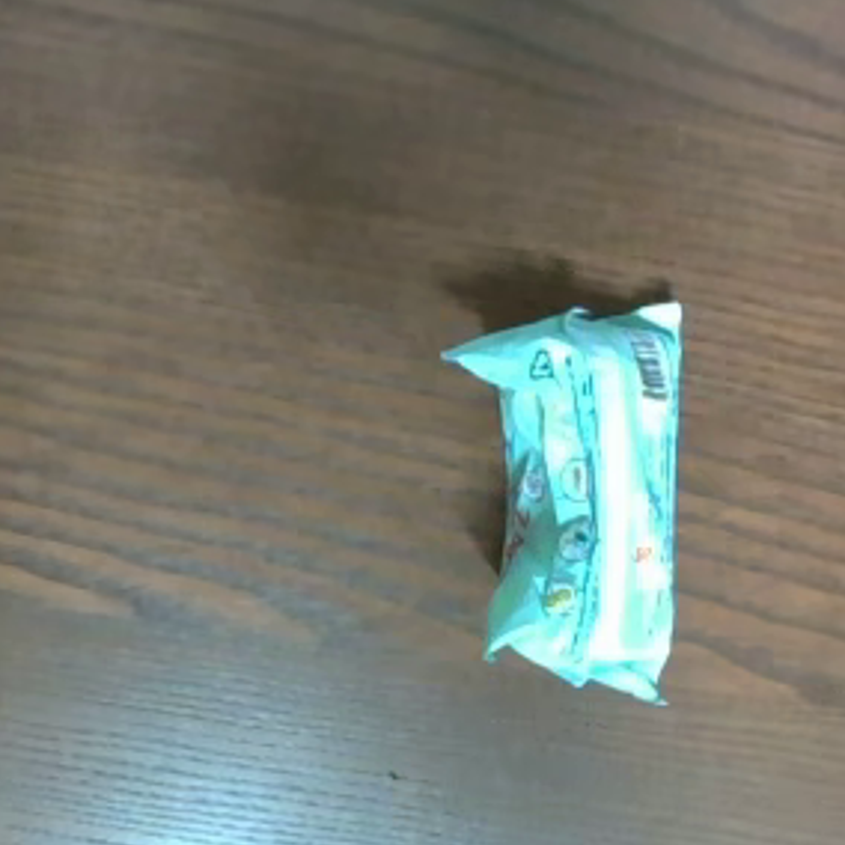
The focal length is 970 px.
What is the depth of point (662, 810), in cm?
31.8
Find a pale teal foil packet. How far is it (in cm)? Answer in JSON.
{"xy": [581, 370], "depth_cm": 28.3}
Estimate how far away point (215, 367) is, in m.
0.32
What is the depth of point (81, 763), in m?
0.31
